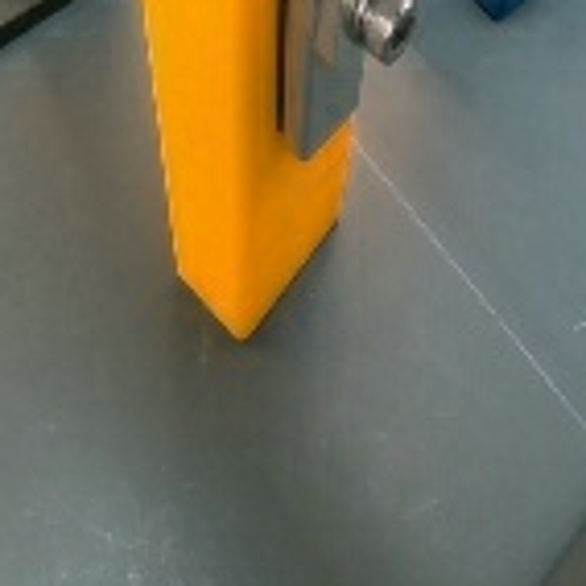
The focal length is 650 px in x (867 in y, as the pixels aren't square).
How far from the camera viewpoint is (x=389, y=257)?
0.205 meters

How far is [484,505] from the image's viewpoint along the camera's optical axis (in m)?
0.181

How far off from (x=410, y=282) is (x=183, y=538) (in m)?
0.088

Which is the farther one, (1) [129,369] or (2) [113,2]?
(2) [113,2]

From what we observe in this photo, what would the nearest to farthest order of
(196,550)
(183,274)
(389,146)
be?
(196,550) → (183,274) → (389,146)

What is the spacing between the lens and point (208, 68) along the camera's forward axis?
0.432ft

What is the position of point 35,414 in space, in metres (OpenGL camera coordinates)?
(-0.071, -0.025, -0.176)

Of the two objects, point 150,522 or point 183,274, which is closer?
point 150,522

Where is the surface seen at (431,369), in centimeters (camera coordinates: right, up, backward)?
(4.0, -1.6, -19.4)

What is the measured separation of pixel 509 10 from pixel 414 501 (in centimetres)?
14.9

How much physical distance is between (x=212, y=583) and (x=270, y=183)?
0.252ft

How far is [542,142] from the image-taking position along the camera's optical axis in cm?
22.8

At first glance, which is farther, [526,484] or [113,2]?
[113,2]

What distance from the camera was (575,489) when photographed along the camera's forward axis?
7.30 inches

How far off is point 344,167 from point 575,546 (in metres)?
0.098

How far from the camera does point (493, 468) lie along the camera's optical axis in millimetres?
185

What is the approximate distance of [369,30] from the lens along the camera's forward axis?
0.119 meters

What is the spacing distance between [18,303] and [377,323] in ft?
0.351

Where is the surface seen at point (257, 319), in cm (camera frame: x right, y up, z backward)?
(-1.0, -0.6, -19.0)

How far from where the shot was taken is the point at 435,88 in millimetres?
232

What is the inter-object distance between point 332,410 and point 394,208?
0.186 ft

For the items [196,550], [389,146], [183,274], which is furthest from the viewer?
[389,146]

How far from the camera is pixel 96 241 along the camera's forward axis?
0.645 ft
